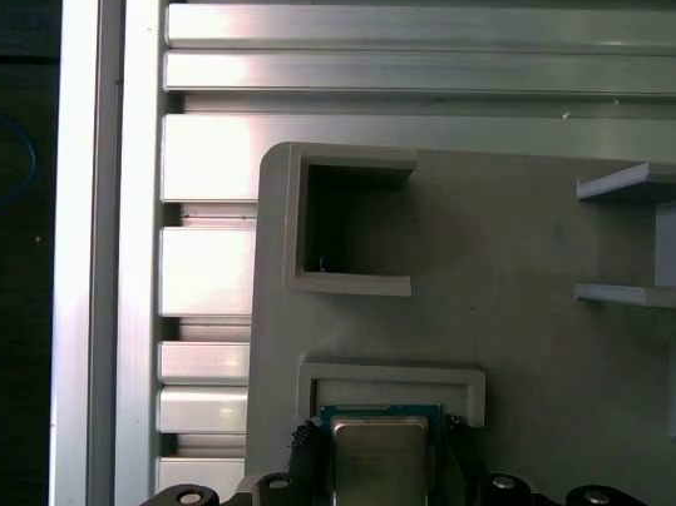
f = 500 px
Q1. Determine whether pixel (454, 115) is positioned farther from the camera than the cpu at (378, 467).
A1. Yes

Q2. Find the depth of pixel (156, 306). [metres]
A2. Approximately 0.175 m

Q3. Depth check: which is nearer the camera, pixel (375, 302) or pixel (45, 211)?
A3. Pixel (375, 302)

Q4. Quick one: depth of pixel (141, 456) in metres?
A4. Approximately 0.174 m

Q5. Find the depth of pixel (275, 226). [metres]
A5. Approximately 0.168 m

Q6. How far away does pixel (494, 292) sit from the point where this was shot in metres?
A6. Approximately 0.165 m

